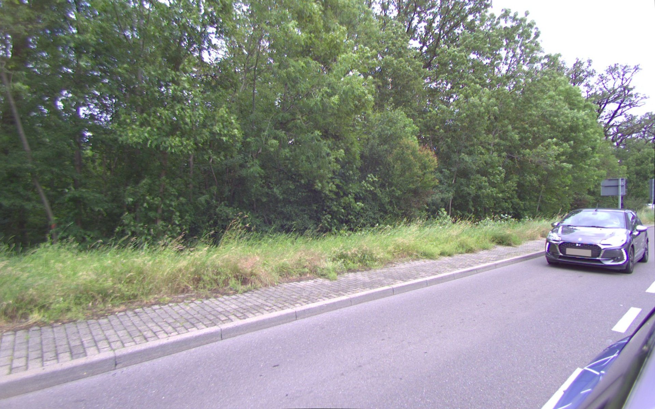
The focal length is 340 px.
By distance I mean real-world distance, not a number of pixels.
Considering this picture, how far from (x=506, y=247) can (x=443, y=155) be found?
1212 centimetres

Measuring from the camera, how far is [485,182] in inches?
789

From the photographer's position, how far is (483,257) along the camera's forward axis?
29.2 feet

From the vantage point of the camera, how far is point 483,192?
64.5ft

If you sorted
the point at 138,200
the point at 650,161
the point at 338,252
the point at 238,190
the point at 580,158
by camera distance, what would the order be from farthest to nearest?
1. the point at 650,161
2. the point at 580,158
3. the point at 238,190
4. the point at 138,200
5. the point at 338,252

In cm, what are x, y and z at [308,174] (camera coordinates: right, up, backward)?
(-52, 91, -1240)

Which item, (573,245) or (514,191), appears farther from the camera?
(514,191)

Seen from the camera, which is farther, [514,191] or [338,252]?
[514,191]

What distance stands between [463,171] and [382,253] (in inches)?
729

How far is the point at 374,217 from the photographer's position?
51.1ft

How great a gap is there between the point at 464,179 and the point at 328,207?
10851mm

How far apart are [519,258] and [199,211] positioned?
1007cm

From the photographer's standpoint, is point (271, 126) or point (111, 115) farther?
point (271, 126)

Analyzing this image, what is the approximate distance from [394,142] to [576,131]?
16.4 meters

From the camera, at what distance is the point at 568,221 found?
9.09 metres

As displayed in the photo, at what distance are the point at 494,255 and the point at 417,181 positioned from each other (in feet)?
20.3

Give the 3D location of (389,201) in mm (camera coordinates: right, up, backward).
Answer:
(3117, -50, -16045)

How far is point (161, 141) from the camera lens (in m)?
8.85

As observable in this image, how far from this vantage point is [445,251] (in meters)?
9.16

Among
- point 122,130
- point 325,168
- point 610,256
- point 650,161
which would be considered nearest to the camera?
point 610,256

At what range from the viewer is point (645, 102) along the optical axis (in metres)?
44.9

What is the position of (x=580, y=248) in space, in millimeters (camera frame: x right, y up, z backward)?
(6119, -1093, -8055)

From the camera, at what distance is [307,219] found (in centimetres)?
1335
